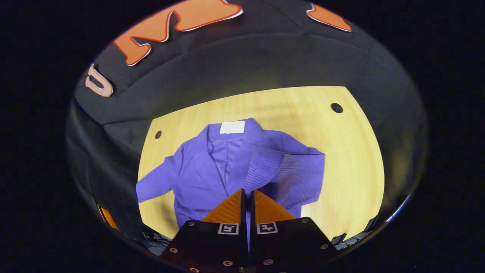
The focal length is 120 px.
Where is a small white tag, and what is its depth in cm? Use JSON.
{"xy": [233, 127], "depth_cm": 41.9}
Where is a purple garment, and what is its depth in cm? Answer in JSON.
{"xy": [221, 163], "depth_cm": 37.7}
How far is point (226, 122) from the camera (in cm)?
43.7
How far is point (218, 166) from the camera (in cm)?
37.4
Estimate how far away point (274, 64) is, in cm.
31.5
